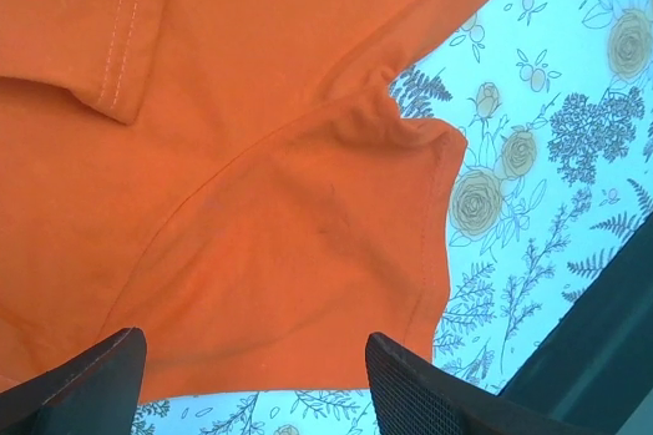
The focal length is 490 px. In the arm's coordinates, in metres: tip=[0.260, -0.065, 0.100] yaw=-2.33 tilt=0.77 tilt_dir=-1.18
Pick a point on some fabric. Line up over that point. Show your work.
Fabric: pixel (242, 206)
Spot straight below the gripper: (186, 289)
Error right in the picture: about 0.027 m
Error up in the picture: about 0.038 m
Picture right, in the arm's axes = (cos(yaw), sin(yaw)) = (cos(-2.33), sin(-2.33)) = (-0.688, -0.725)
Picture up, in the arm's axes = (-sin(yaw), cos(yaw)) = (0.725, -0.688)
Move = error right * picture right + error up * picture up = 0.027 * (-0.688, -0.725) + 0.038 * (0.725, -0.688) = (0.009, -0.046) m
Target = tip + move = (0.260, -0.065) + (0.009, -0.046) = (0.269, -0.111) m
Length of the move = sqrt(0.009^2 + (-0.046)^2) = 0.047 m
Already lined up (within 0.02 m)? 0.047 >= 0.02, so no
